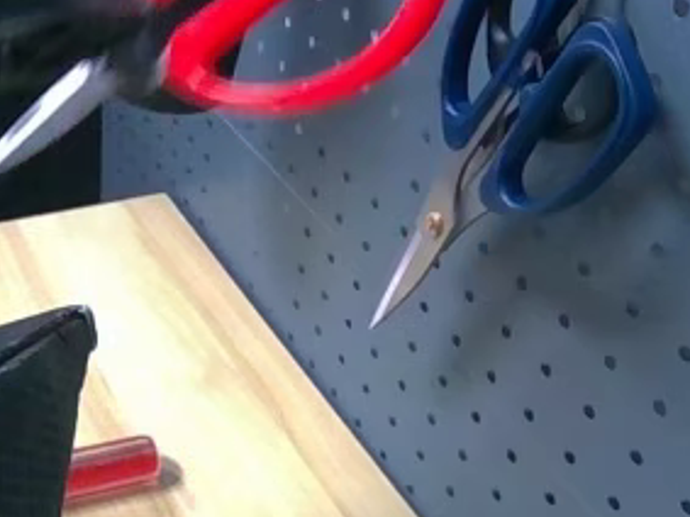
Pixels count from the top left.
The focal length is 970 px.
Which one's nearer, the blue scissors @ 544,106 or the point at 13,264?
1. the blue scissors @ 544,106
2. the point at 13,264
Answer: 1.
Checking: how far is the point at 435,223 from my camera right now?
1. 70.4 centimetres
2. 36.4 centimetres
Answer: 2.
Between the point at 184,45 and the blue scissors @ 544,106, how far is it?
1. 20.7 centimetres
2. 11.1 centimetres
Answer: 2.
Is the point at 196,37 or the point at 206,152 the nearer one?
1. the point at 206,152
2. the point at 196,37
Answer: 2.
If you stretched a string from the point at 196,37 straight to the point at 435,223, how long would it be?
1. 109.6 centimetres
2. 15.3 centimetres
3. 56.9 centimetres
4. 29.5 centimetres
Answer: 2.
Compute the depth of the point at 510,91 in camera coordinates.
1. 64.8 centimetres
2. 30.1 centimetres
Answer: 2.
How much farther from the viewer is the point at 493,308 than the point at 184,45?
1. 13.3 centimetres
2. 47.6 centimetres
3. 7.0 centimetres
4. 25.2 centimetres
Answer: 1.
